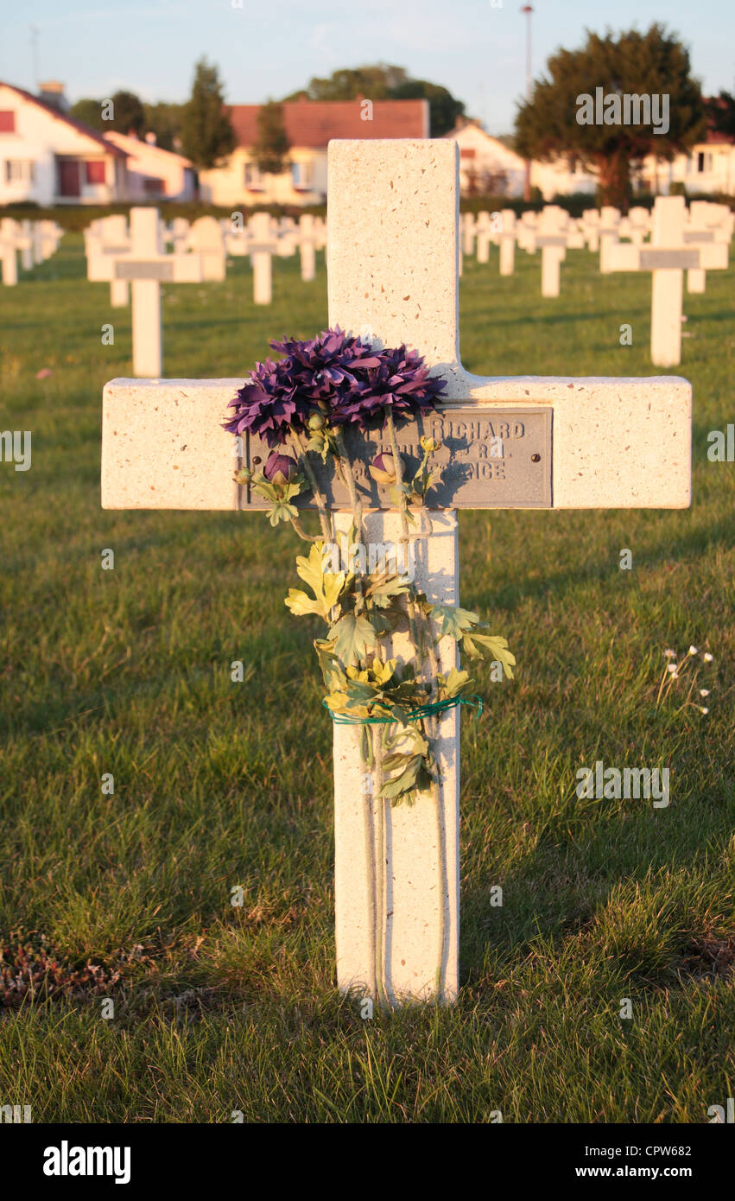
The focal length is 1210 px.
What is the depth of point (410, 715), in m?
2.46
